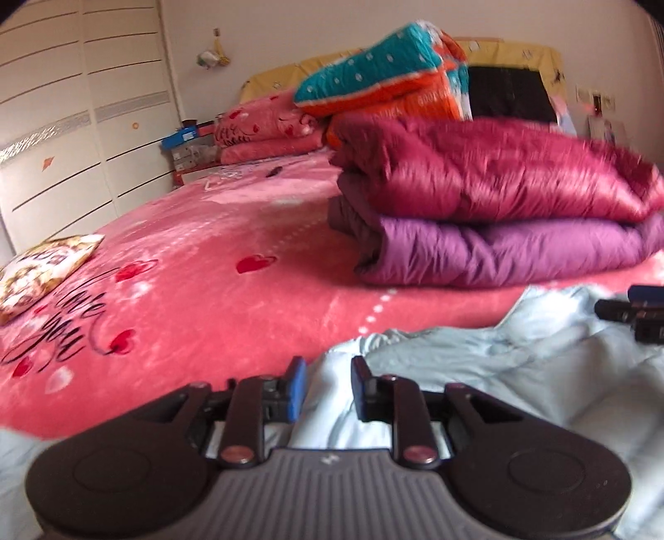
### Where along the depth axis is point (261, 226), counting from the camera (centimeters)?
approximately 52 cm

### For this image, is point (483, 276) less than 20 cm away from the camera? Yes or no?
no

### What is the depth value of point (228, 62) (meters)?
approximately 1.66 m

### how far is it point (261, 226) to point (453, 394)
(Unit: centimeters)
approximately 48 cm

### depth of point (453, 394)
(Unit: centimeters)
approximately 9 cm

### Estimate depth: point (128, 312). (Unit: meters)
approximately 0.34 m

